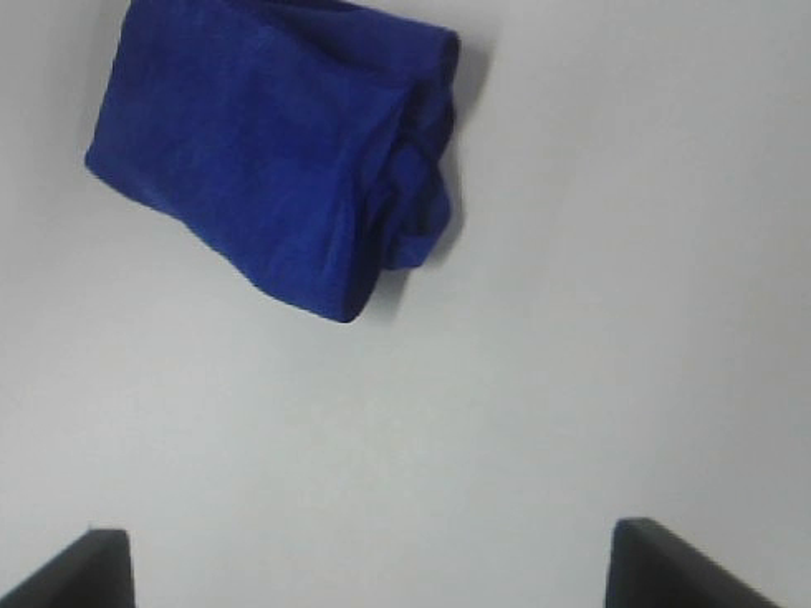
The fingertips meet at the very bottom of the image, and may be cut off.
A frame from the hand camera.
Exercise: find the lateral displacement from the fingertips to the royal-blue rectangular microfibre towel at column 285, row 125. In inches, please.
1.1 inches to the left
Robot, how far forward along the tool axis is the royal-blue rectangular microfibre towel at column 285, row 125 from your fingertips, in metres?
About 0.267 metres
